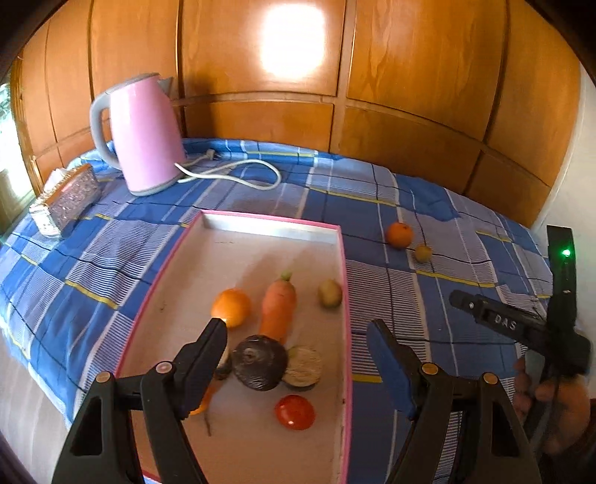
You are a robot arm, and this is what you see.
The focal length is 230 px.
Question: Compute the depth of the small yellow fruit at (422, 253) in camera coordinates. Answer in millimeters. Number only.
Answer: 292

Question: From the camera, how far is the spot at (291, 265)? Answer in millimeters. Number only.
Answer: 270

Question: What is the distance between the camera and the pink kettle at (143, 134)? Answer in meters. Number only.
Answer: 0.302

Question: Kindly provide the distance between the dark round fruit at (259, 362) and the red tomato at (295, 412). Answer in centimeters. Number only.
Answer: 4.7

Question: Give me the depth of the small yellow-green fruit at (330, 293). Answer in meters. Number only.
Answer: 0.225

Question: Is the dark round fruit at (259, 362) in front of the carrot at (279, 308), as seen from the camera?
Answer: Yes

